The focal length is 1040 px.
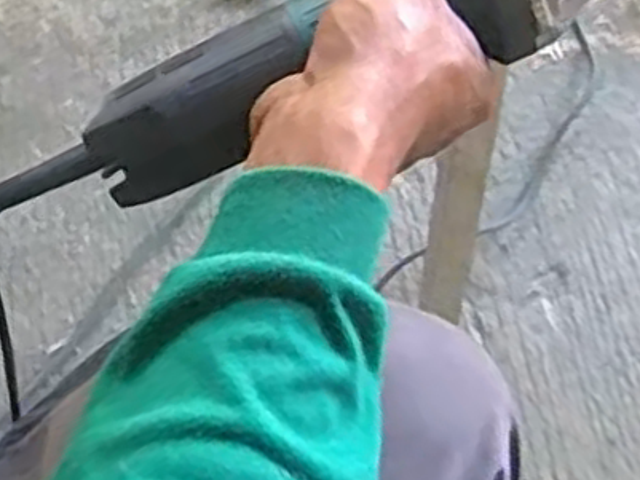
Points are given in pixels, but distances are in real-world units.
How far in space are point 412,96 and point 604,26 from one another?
814 millimetres

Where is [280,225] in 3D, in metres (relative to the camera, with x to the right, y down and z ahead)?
(-0.015, -0.005, 0.355)

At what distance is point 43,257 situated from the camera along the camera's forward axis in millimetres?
980

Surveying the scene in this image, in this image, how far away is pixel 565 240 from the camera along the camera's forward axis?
103.4 centimetres

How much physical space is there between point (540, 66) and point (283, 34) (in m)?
0.72

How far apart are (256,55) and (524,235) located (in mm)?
645

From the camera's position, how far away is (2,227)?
98.8cm

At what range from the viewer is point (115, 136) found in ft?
1.44

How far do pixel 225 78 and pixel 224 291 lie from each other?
122 millimetres

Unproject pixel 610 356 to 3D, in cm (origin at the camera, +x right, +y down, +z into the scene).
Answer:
(25.8, 10.3, 100.2)

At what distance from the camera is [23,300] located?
0.96 metres

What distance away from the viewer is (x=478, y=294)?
1.01 metres

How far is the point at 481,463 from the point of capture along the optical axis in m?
0.39

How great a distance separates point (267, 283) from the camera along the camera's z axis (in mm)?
339

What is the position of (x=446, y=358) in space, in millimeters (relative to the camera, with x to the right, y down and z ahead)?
(45, 43, 403)

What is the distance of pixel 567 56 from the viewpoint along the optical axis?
1.11 metres

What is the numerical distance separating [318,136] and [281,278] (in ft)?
0.20
